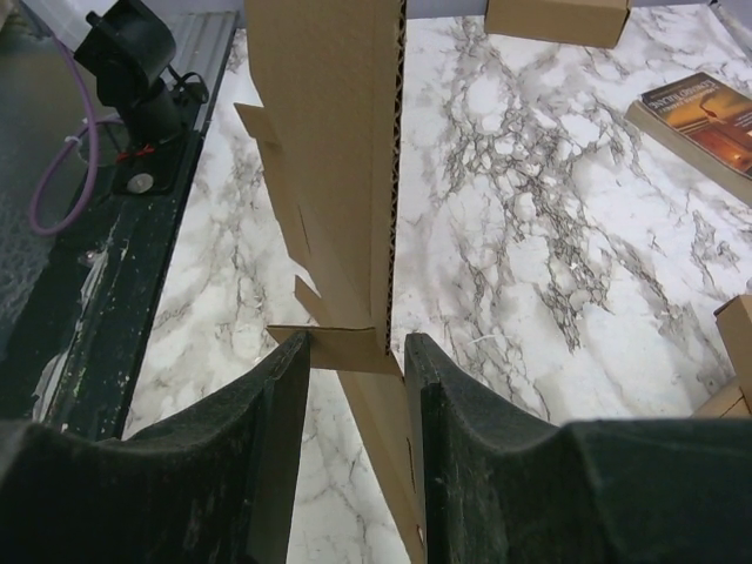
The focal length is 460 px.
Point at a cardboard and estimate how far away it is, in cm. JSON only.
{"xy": [581, 22], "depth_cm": 61.3}
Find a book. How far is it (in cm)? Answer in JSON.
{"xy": [696, 114], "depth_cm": 51.8}
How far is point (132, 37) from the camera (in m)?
0.45
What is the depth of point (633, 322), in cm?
40.5
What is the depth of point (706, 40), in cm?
62.8
